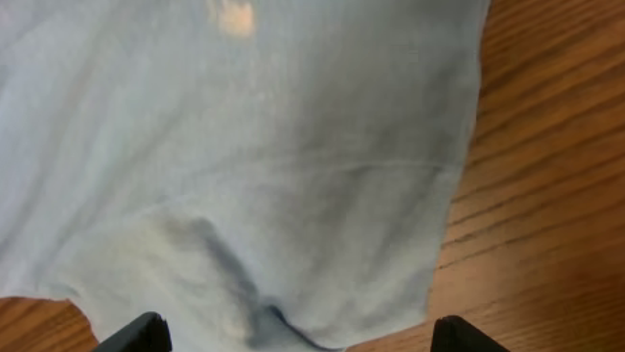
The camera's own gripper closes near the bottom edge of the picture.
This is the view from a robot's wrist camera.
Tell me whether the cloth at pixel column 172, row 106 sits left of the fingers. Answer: yes
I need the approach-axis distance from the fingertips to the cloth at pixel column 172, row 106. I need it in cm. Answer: 10.8 centimetres in the pointing direction.
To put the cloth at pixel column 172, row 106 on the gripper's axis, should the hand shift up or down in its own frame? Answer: The gripper should go up.
